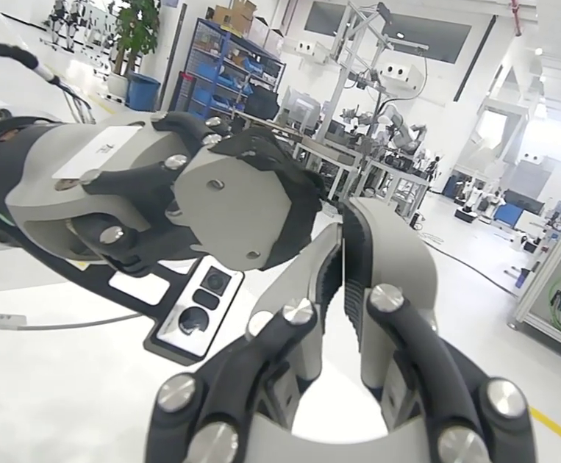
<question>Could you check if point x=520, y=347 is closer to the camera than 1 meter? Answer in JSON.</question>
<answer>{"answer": false}</answer>
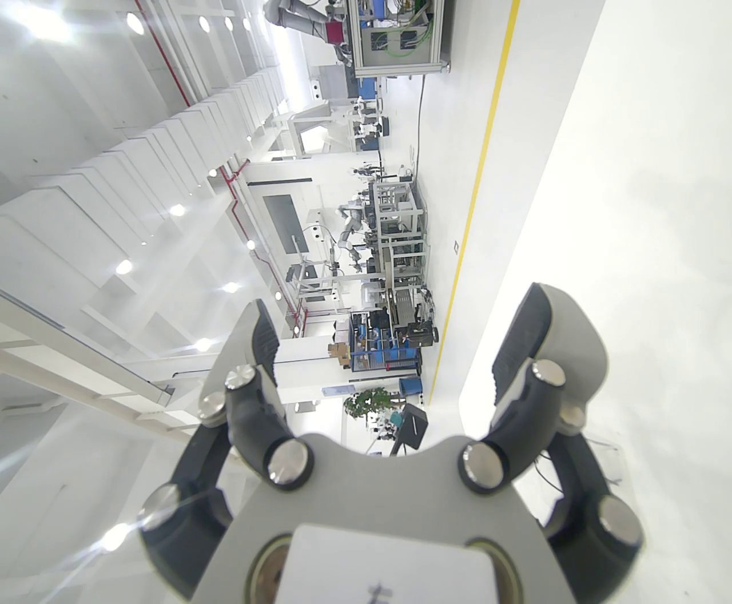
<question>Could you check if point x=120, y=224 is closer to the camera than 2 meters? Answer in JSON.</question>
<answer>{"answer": false}</answer>
